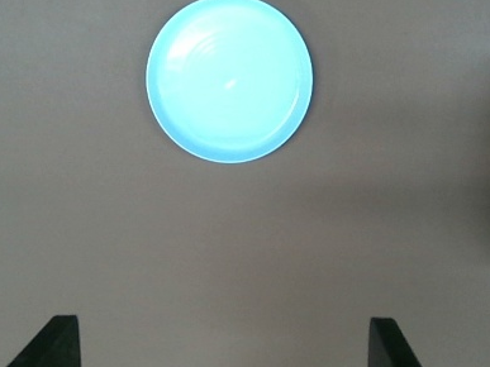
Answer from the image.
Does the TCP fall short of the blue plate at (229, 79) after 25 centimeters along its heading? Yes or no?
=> yes
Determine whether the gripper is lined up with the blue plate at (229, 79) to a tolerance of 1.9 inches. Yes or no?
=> no
